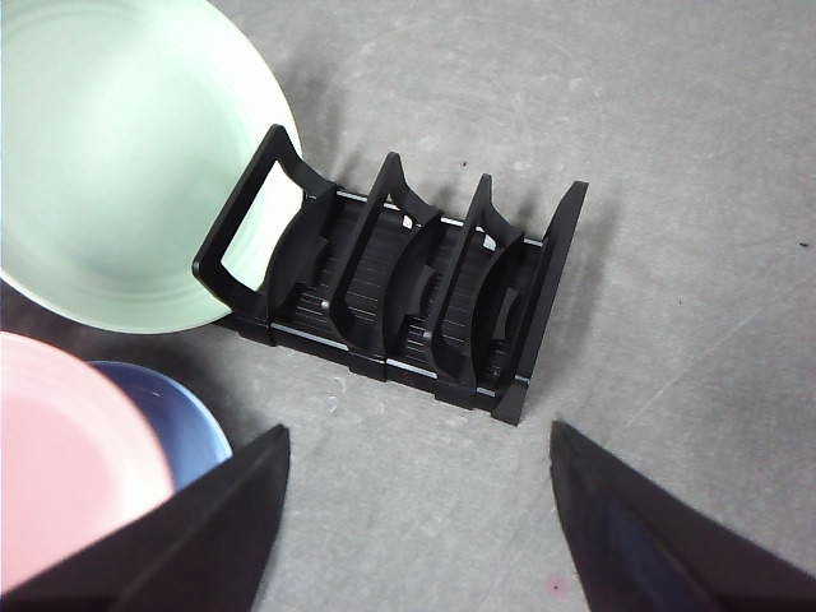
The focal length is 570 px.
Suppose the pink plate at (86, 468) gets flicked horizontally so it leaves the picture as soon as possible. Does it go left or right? left
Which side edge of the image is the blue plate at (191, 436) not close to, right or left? right
